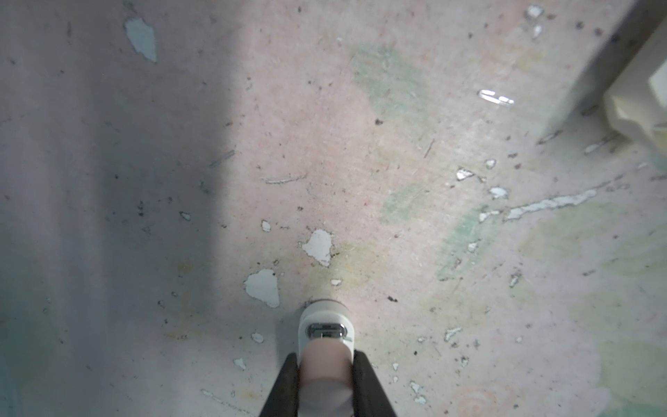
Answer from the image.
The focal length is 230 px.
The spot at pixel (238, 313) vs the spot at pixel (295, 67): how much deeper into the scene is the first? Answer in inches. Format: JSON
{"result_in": 1.6}
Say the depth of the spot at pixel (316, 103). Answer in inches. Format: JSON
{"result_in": 3.3}
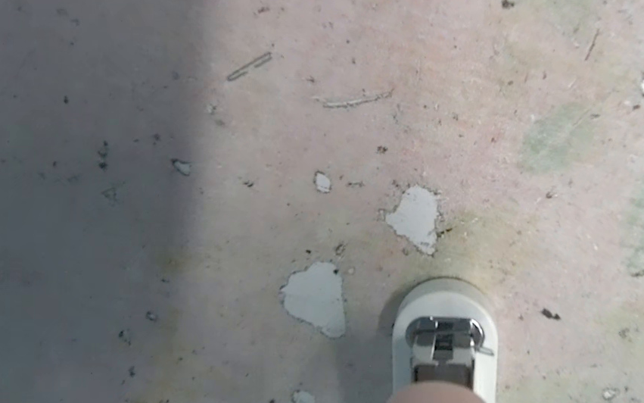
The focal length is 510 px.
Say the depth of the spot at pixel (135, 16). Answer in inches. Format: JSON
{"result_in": 5.1}
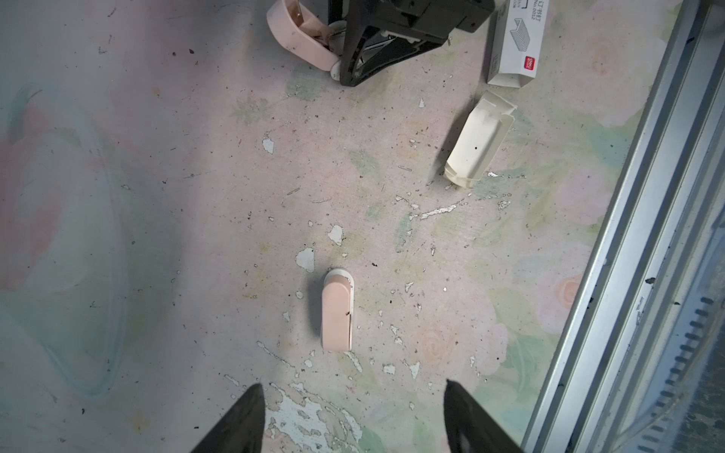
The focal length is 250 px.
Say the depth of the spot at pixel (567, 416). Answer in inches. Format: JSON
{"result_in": 9.9}
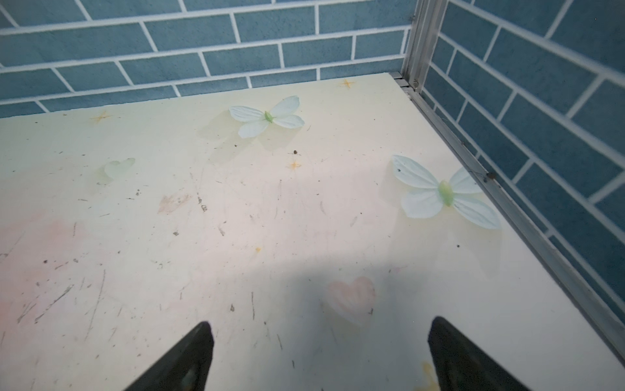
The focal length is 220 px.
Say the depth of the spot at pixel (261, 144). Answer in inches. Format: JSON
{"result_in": 10.9}
